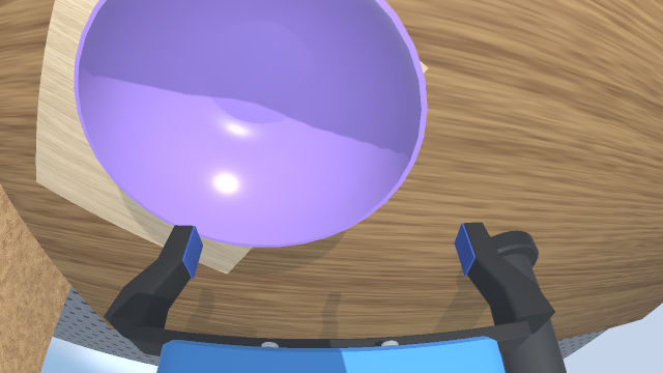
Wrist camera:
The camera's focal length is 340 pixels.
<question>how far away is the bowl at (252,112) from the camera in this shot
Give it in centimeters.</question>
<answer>around 23.5 cm</answer>
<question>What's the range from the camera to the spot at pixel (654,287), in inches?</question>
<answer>around 21.1 in</answer>
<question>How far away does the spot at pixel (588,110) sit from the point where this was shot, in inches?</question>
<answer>around 9.2 in</answer>
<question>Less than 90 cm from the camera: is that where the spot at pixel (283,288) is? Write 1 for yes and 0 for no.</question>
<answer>1</answer>
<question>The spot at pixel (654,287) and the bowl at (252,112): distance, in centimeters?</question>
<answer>around 93.7 cm</answer>
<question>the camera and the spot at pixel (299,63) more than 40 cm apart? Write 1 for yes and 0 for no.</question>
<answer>0</answer>
